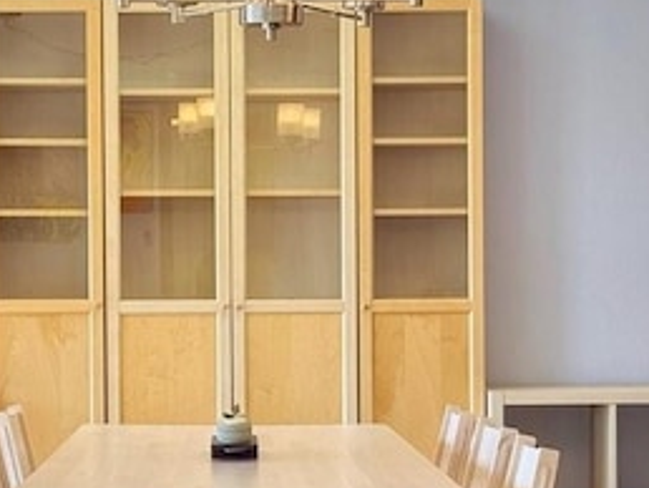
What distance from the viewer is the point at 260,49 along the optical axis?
18.8 ft

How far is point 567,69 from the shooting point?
6031 millimetres

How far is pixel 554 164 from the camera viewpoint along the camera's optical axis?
6.02m

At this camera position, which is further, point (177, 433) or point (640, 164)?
point (640, 164)

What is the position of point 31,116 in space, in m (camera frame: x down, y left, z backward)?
(-0.42, 0.97, -5.69)

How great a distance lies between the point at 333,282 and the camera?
569 cm

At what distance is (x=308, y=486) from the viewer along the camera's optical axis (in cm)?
323

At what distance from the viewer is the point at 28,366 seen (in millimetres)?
5629

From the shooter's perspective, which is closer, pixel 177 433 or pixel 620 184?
pixel 177 433

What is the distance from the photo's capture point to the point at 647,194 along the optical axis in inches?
238

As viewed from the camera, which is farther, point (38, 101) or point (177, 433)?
point (38, 101)

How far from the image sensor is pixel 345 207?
5685mm

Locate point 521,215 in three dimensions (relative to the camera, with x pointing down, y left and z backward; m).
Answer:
(-0.10, -0.68, -6.01)

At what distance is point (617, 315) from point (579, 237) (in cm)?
30

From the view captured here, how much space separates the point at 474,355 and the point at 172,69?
1.37 metres

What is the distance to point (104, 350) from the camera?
222 inches

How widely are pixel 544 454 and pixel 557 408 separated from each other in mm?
2902

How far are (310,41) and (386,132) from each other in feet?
1.28

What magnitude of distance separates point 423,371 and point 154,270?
0.95m

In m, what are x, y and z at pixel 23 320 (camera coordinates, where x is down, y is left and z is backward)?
(0.25, 0.99, -5.63)

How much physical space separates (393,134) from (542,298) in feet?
2.62
